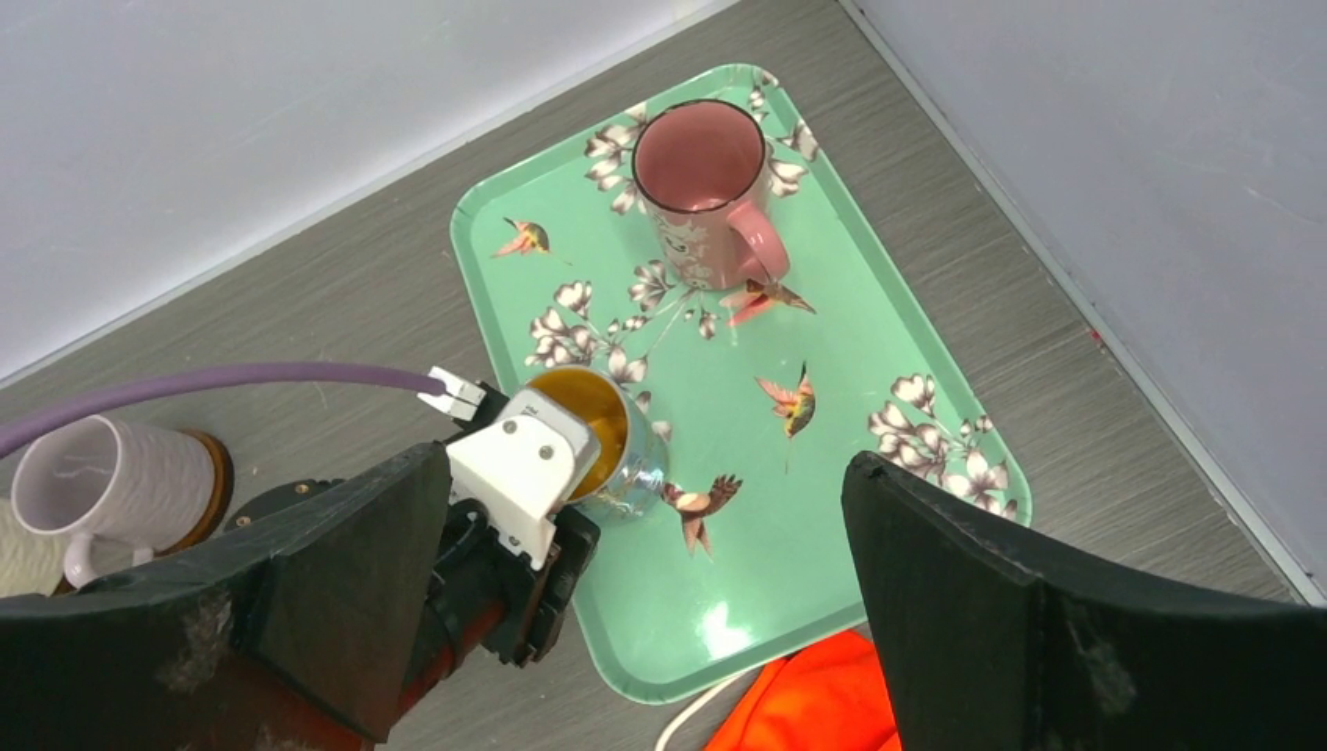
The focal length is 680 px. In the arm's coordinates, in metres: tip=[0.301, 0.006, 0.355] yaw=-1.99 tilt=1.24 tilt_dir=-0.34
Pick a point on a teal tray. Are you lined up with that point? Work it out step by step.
Teal tray: pixel (689, 617)
Spot straight below the gripper: (759, 582)
Gap right in the image ≈ -0.049 m
Gap up in the image ≈ -0.023 m
Image right, in the arm's axes = (cos(yaw), sin(yaw)) = (cos(-1.99), sin(-1.99)) = (-0.407, -0.913)
Image up, in the arm's axes = (-sin(yaw), cos(yaw)) = (0.913, -0.407)
Move = gap right · image right + gap up · image up = -0.049 · (-0.407, -0.913) + (-0.023) · (0.913, -0.407) = (-0.001, 0.054) m
New position = tip + move = (0.301, 0.006) + (-0.001, 0.054) = (0.300, 0.060) m
Distance to move = √((-0.001)² + 0.054²) = 0.054 m
Lined up (within 0.02 m)? 0.054 ≥ 0.02, so no
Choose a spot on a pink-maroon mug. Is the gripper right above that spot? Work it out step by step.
Pink-maroon mug: pixel (703, 147)
Spot straight below the gripper: (759, 582)
Gap right in the image ≈ -0.014 m
Gap up in the image ≈ 0.277 m
Image right, in the arm's axes = (cos(yaw), sin(yaw)) = (cos(-1.99), sin(-1.99)) = (-0.407, -0.913)
Image up, in the arm's axes = (-sin(yaw), cos(yaw)) = (0.913, -0.407)
Move = gap right · image right + gap up · image up = -0.014 · (-0.407, -0.913) + 0.277 · (0.913, -0.407) = (0.259, -0.100) m
New position = tip + move = (0.301, 0.006) + (0.259, -0.100) = (0.560, -0.094) m
Distance to move = √(0.259² + (-0.100)²) = 0.278 m
Lined up (within 0.02 m)? 0.278 ≥ 0.02, so no
